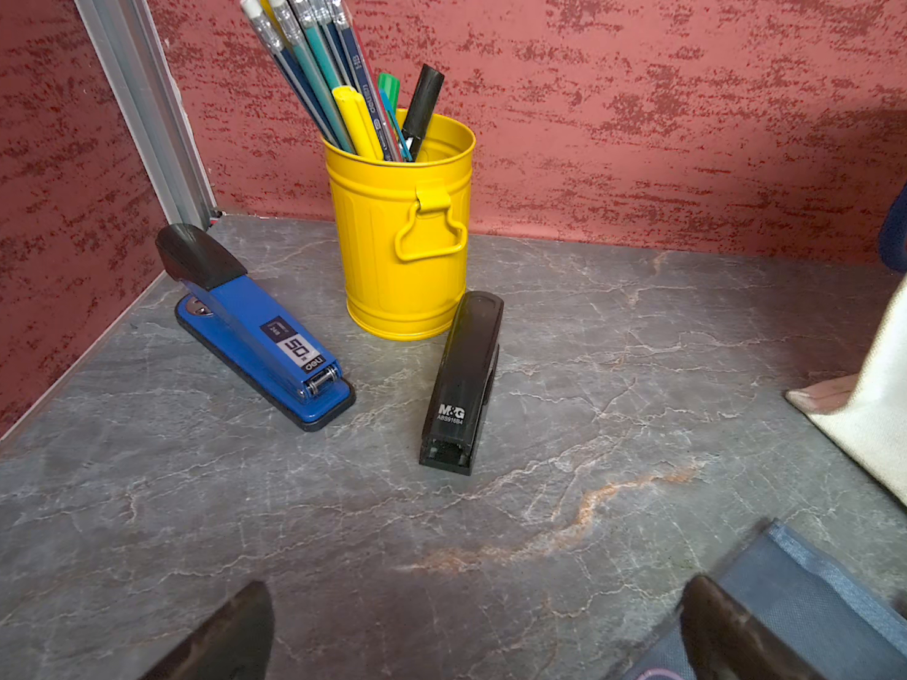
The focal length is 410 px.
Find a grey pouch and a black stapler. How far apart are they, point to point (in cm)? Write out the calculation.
Grey pouch: pixel (817, 612), depth ≈ 19.2 cm
Black stapler: pixel (461, 382), depth ≈ 21.9 cm
Offset in the image plane ≈ 19.4 cm
Depth offset = 21.9 - 19.2 = 2.7 cm
Distance = √(offset in the image plane² + depth offset²) = √(19.4² + 2.7²) = 19.6 cm
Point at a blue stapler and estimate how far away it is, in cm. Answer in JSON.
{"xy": [257, 332], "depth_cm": 22.6}
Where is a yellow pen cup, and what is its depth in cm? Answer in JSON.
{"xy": [403, 243], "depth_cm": 24.5}
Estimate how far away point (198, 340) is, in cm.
27.2
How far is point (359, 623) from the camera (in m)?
0.173
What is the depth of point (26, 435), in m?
0.221
